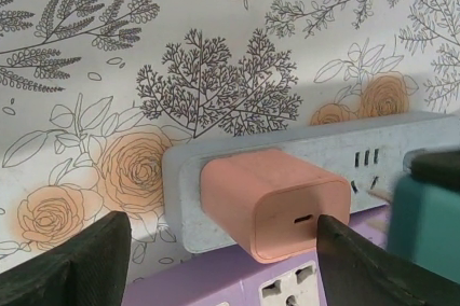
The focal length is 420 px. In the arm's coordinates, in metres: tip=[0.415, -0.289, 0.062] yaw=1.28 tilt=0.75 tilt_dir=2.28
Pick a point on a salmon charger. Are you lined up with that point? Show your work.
Salmon charger: at (259, 200)
Where the gripper would land if lowered vertically: (220, 222)
Error right in the picture: about 0.006 m
Error up in the picture: about 0.011 m
Picture right, in the arm's axes = (cos(yaw), sin(yaw)) = (cos(1.28), sin(1.28)) = (0.287, 0.958)
Picture up, in the arm's axes = (-sin(yaw), cos(yaw)) = (-0.958, 0.287)
Move = error right * picture right + error up * picture up = 0.006 * (0.287, 0.958) + 0.011 * (-0.958, 0.287) = (-0.009, 0.009) m
New position = tip + move = (0.415, -0.289) + (-0.009, 0.009) = (0.406, -0.280) m
Length of the move = sqrt((-0.009)^2 + 0.009^2) = 0.013 m
Lined up (within 0.02 m)? 0.013 < 0.02, so yes
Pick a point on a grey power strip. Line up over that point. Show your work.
Grey power strip: at (416, 141)
Where the gripper would land if lowered vertically: (220, 222)
Error right in the picture: about 0.130 m
Error up in the picture: about 0.012 m
Picture right, in the arm's axes = (cos(yaw), sin(yaw)) = (cos(1.28), sin(1.28)) = (0.287, 0.958)
Picture up, in the arm's axes = (-sin(yaw), cos(yaw)) = (-0.958, 0.287)
Move = error right * picture right + error up * picture up = 0.130 * (0.287, 0.958) + 0.012 * (-0.958, 0.287) = (0.026, 0.128) m
New position = tip + move = (0.415, -0.289) + (0.026, 0.128) = (0.441, -0.161) m
Length of the move = sqrt(0.026^2 + 0.128^2) = 0.131 m
Lined up before moving (within 0.02 m)? 0.131 >= 0.02, so no
